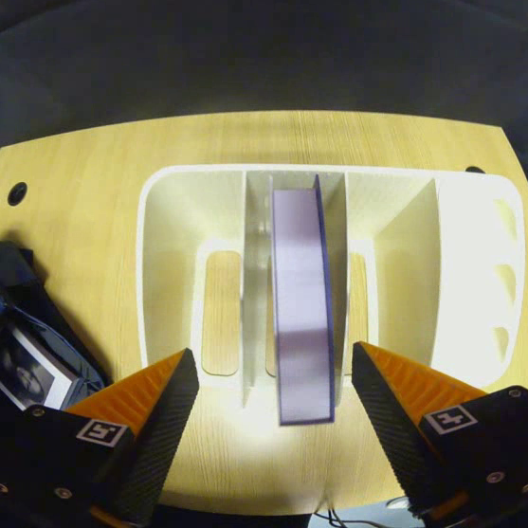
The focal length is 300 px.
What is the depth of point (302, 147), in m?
0.463
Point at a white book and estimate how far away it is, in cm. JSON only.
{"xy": [298, 218], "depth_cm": 16.4}
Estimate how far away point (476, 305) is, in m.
0.217
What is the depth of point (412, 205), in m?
0.276
